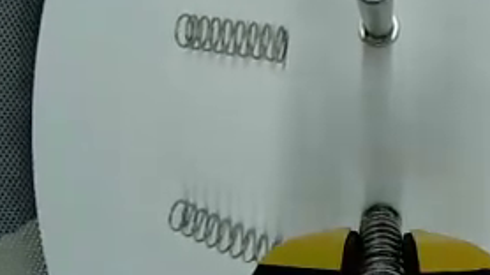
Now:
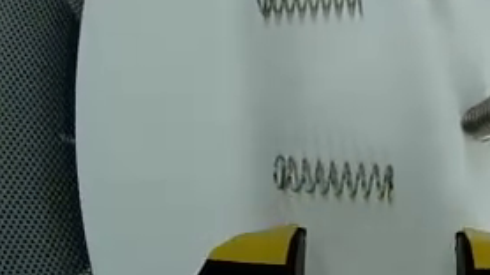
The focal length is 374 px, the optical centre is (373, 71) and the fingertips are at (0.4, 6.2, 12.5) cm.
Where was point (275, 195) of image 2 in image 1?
[176, 233]
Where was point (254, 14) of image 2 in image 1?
[178, 47]
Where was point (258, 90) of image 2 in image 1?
[171, 131]
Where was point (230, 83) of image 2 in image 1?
[148, 117]
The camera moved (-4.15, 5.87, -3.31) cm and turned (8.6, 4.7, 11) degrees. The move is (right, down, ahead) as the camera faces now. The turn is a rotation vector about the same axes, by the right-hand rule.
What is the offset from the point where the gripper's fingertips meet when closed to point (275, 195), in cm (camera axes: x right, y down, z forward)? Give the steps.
Match in image 1: (176, 233)
Lens distortion: too large to triangulate
Depth ≈ 16.1 cm
Right of the camera ≈ -4.5 cm
Down from the camera ≈ 5.7 cm
From the fingertips = (right, down, depth) - fingertips = (-4.5, 5.7, 16.1) - (0.4, 6.2, 12.5) = (-4.9, -0.5, 3.6) cm
Is that point where the fingertips would close? no
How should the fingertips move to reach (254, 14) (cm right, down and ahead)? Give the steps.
Match in image 1: (178, 47)
Lens distortion: large, but it has little effect on this depth
Without the rotation = (178, 47) rotated by (-8.6, -4.7, -11) degrees = (140, 146)
Parallax in y = 146 - 14 = 132 px
Pixels from centre = 146 - 71 = 75 px
Depth = (focal length * move down - pixels from centre * move ahead) / parallax = (374 * 5.87 - 75 * (-3.31)) / 132 = (2195.38 - (-248.25)) / 132 = 2443.63 / 132 = 18.5 cm
Right of the camera ≈ -6.2 cm
Down from the camera ≈ -2.9 cm
From the fingertips = (right, down, depth) - fingertips = (-6.2, -2.9, 18.5) - (0.4, 6.2, 12.5) = (-6.6, -9.1, 6.0) cm
Is that point where the fingertips would close? no
